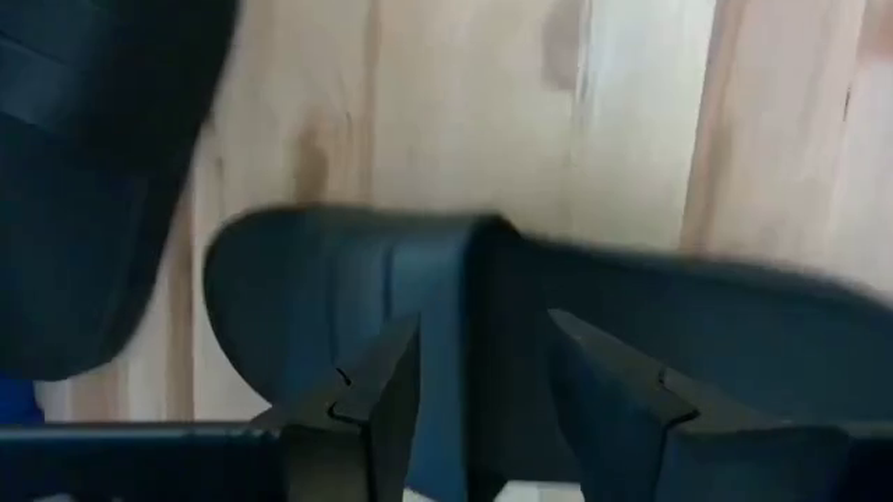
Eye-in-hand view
Input: For alignment with the black slide at (113,62), is a rightward move of the end effector required? Answer yes or no.
Output: no
Input: Depth to the black slide at (113,62), please.
Output: ~166mm
Input: Operator here: in the gripper camera, should I jog up or down to aim at the black slide at (113,62)?
Output: up
